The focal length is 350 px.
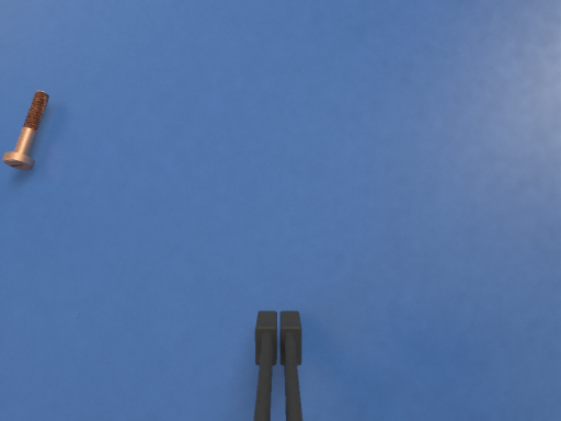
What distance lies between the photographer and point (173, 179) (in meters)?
0.17

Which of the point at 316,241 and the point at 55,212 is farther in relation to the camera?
the point at 55,212

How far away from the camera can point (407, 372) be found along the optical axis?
111 millimetres

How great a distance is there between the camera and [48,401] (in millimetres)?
156

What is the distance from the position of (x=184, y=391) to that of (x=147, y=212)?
0.273 ft

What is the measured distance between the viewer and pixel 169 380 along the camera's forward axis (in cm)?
13.9

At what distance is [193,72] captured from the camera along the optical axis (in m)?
0.19

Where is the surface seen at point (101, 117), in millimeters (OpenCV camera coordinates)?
(-107, -55, 210)

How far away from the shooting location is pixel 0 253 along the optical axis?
0.662 ft

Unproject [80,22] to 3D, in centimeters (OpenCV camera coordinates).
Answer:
(-14.5, -13.7, 25.6)

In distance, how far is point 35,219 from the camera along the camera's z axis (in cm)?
20.0

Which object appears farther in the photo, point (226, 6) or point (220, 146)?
point (226, 6)

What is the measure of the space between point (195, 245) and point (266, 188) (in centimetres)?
4.0

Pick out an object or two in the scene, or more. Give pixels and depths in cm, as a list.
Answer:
- bolt (27, 134): 21.5 cm

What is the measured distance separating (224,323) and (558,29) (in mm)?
167

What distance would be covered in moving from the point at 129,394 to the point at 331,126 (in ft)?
0.45

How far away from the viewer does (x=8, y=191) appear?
0.719 ft
